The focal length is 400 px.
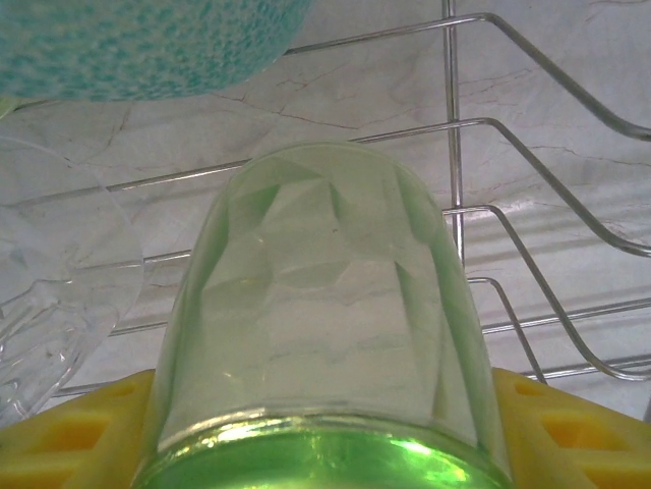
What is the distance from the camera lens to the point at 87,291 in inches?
7.39

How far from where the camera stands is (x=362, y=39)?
0.140 meters

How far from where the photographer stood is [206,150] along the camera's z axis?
6.22 inches

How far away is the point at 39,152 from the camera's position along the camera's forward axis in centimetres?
15.7

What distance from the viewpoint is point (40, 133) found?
154 millimetres

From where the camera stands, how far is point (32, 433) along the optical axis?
0.066m

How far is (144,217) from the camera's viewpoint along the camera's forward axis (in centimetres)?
17.1

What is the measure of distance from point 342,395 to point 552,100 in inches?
5.77

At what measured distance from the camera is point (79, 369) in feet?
0.690

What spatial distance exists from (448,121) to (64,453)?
0.152 meters

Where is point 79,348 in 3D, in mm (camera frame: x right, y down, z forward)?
(-124, 53, 204)

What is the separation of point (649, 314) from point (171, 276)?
236mm

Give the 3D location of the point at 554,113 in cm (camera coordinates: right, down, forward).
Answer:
(9.1, -5.1, 15.3)

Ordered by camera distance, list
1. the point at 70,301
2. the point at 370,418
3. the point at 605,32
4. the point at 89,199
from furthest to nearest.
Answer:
the point at 70,301 → the point at 89,199 → the point at 605,32 → the point at 370,418

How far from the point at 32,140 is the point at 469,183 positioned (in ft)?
0.578

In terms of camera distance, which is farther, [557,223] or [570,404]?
[557,223]

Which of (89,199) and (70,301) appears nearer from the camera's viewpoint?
(89,199)

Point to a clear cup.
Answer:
(46, 306)
